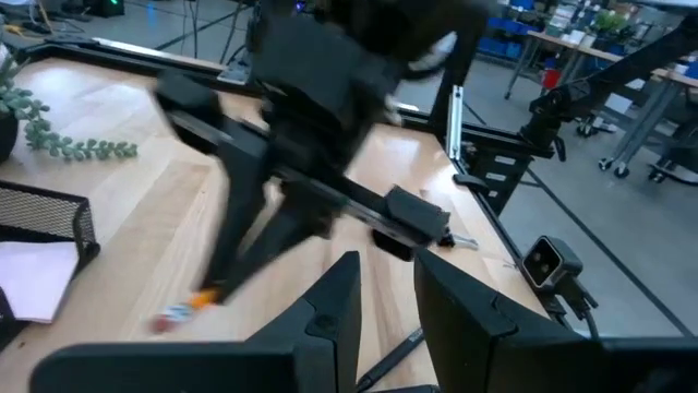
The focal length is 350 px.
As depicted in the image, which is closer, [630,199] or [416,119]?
[416,119]

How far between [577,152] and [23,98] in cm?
464.1

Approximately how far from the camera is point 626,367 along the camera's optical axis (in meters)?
0.035

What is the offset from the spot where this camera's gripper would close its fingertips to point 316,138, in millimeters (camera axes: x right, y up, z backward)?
(-29, 52, -78)

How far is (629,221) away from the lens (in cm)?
269.8

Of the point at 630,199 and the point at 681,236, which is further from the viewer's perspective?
the point at 630,199

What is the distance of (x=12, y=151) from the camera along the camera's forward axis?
14.84 inches

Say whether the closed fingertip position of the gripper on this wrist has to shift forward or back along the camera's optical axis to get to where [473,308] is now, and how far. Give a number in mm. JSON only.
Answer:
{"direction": "back", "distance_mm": 41}

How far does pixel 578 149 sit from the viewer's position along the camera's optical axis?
405.8 centimetres

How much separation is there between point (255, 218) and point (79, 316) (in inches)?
6.48

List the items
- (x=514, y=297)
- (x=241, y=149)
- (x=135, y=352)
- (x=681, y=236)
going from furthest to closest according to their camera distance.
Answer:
(x=681, y=236) → (x=514, y=297) → (x=241, y=149) → (x=135, y=352)

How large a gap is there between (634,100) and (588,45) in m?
0.872

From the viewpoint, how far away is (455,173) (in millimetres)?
603

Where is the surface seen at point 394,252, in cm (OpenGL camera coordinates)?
(2.7, -3.3, -22.4)

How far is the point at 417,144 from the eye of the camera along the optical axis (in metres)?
0.671

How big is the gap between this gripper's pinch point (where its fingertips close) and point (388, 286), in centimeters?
23.7

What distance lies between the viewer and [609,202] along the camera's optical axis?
292.8cm

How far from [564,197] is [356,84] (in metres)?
3.145

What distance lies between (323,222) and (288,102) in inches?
2.76

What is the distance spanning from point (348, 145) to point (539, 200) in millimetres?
2833

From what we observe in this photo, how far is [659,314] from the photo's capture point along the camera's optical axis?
179.6cm

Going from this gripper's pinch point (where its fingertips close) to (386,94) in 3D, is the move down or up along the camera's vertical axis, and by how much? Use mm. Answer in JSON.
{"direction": "up", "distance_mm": 69}

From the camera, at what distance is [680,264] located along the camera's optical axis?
228.7 cm

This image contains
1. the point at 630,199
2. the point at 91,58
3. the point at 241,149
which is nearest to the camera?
the point at 241,149

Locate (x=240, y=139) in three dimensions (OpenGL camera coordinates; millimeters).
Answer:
(-60, 33, -191)

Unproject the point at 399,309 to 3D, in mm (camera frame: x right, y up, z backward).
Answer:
(43, -98, -315)

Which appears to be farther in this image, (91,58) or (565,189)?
(565,189)
